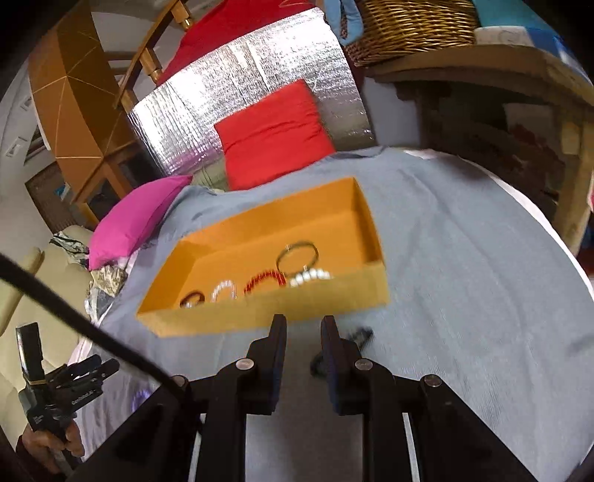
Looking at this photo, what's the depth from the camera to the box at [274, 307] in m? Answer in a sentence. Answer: Along the camera's viewing axis, the box at [274, 307] is 0.229m out.
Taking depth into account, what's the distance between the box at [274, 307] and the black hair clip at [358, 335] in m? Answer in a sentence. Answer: The segment joining the box at [274, 307] and the black hair clip at [358, 335] has a length of 0.088m.
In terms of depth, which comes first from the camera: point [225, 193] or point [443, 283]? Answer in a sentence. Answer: Of point [225, 193] and point [443, 283], the lower depth value goes to point [443, 283].
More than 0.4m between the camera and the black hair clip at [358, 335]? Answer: No
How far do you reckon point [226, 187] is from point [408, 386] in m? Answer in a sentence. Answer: Measured point to point, point [226, 187] and point [408, 386] are 1.121m apart.
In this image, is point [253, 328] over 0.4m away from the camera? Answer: No
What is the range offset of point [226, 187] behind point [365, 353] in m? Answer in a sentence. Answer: The extra depth of point [226, 187] over point [365, 353] is 0.838m.
